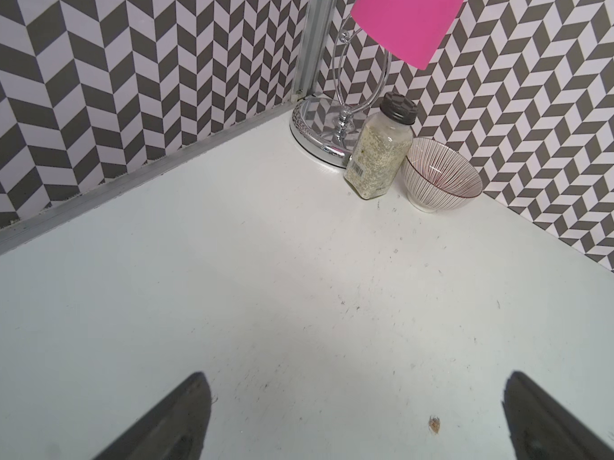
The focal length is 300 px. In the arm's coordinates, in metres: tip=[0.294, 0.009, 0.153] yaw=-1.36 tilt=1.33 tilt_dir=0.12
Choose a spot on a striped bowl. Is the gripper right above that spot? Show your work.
Striped bowl: at (441, 175)
Spot straight below the gripper: below the picture
Offset right in the picture: about 0.178 m
Offset up in the picture: about 0.328 m
Picture right, in the arm's axes = (cos(yaw), sin(yaw)) = (cos(-1.36), sin(-1.36)) = (0.209, -0.978)
Picture up, in the arm's axes = (-sin(yaw), cos(yaw)) = (0.978, 0.209)
Move = offset right * picture right + offset up * picture up = 0.178 * (0.209, -0.978) + 0.328 * (0.978, 0.209) = (0.358, -0.106) m
Target = tip + move = (0.294, 0.009) + (0.358, -0.106) = (0.652, -0.097) m
Distance to move = sqrt(0.358^2 + (-0.106)^2) = 0.373 m
Lined up (within 0.02 m)? 0.373 >= 0.02, so no
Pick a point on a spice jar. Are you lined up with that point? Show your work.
Spice jar: at (378, 155)
Spot straight below the gripper: below the picture
Offset right in the picture: about 0.060 m
Offset up in the picture: about 0.266 m
Picture right, in the arm's axes = (cos(yaw), sin(yaw)) = (cos(-1.36), sin(-1.36)) = (0.209, -0.978)
Picture up, in the arm's axes = (-sin(yaw), cos(yaw)) = (0.978, 0.209)
Move = offset right * picture right + offset up * picture up = 0.060 * (0.209, -0.978) + 0.266 * (0.978, 0.209) = (0.273, -0.003) m
Target = tip + move = (0.294, 0.009) + (0.273, -0.003) = (0.567, 0.006) m
Distance to move = sqrt(0.273^2 + (-0.003)^2) = 0.273 m
Lined up (within 0.02 m)? 0.273 >= 0.02, so no
